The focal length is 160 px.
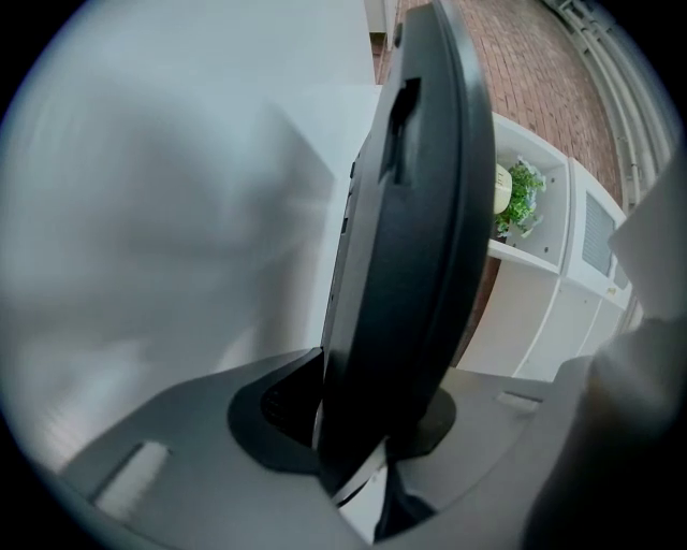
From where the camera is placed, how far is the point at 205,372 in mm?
65

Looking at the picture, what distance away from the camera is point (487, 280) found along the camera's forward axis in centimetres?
51.3

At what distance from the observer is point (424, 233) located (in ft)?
0.127

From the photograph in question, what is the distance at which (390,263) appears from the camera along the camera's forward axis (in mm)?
42

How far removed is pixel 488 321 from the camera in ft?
1.408

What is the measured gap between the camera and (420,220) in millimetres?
39

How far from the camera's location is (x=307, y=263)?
150mm

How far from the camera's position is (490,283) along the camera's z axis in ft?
1.677
